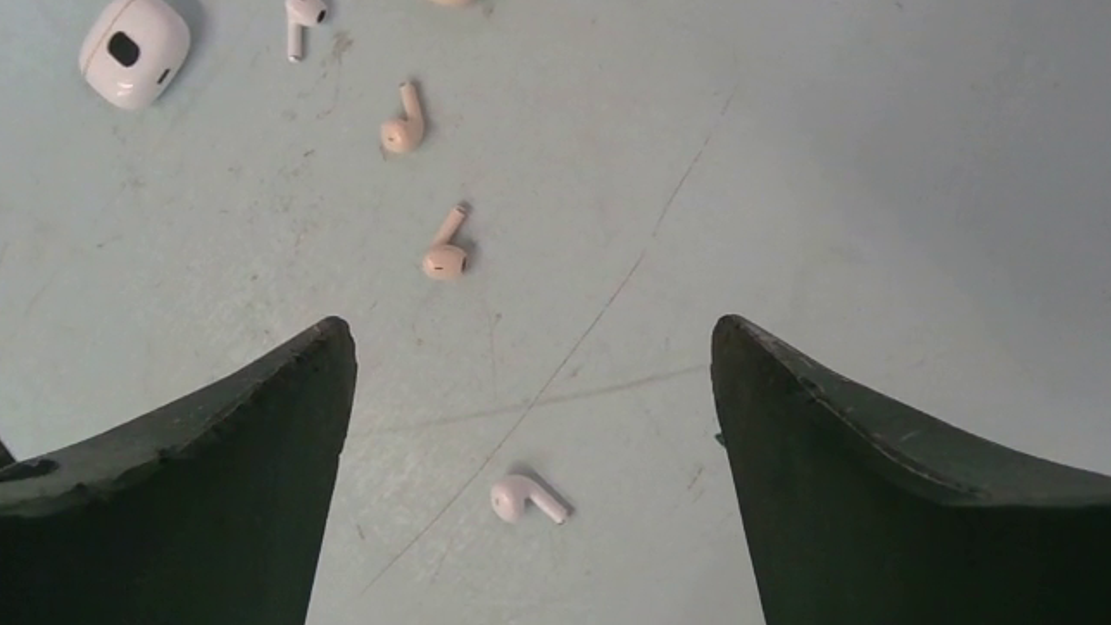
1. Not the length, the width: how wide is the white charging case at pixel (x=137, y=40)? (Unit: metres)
Somewhere near 0.04 metres.
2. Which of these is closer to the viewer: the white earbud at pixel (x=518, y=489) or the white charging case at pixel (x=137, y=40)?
The white earbud is nearer the lens.
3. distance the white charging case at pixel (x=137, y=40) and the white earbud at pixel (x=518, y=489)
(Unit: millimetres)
Estimated: 265 millimetres.
